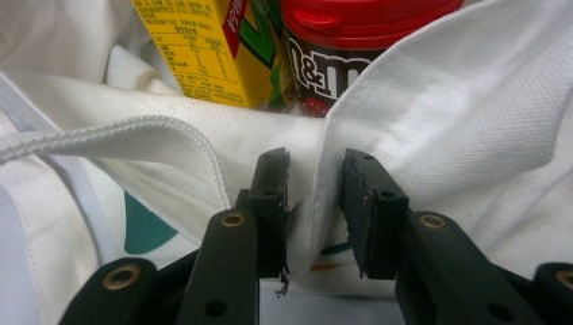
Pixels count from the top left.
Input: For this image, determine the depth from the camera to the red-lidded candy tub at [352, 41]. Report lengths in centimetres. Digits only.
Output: 9.4
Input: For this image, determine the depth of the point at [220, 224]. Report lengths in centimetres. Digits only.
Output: 6.8
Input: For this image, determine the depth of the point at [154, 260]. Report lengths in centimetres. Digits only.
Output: 11.7
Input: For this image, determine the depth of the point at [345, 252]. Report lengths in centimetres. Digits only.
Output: 10.0
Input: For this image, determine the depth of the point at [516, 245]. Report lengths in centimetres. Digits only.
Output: 11.1
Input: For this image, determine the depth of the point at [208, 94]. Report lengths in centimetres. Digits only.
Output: 14.1
